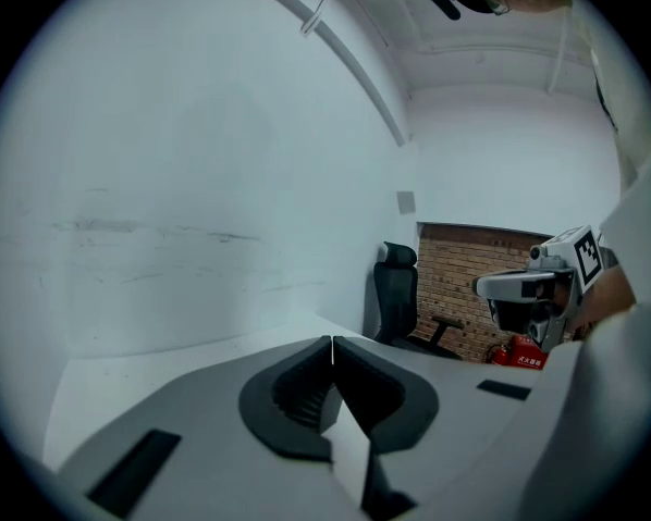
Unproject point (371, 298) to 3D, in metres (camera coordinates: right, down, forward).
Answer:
(0.334, 0.278, 1.150)

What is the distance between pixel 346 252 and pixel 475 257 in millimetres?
1286

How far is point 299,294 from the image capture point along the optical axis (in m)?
0.604

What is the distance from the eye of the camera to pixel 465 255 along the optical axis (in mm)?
1224

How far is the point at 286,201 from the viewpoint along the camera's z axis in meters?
0.502

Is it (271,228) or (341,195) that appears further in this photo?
(341,195)

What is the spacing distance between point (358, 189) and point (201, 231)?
74.2cm

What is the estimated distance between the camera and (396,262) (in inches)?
43.13

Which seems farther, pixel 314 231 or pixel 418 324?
pixel 418 324

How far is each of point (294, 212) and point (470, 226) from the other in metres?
1.523

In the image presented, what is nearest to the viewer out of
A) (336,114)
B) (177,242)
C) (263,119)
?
(177,242)

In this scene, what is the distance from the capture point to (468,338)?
115.3 cm

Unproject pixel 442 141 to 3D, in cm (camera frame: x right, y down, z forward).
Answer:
(112.1, -114.3, 116.2)

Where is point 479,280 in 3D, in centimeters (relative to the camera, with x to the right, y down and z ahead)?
(18.9, 2.5, 15.7)

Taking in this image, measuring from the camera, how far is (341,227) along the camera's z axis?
74.6 centimetres

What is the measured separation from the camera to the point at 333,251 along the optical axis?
2.384ft

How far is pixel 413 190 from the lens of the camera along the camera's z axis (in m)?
1.283

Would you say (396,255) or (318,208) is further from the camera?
(396,255)

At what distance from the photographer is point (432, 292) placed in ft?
4.609

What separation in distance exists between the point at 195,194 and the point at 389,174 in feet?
4.113

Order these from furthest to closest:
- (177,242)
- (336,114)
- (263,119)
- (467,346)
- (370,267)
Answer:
(467,346) → (370,267) → (336,114) → (263,119) → (177,242)

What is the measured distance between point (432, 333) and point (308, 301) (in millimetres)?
1448

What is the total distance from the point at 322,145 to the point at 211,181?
0.452 m
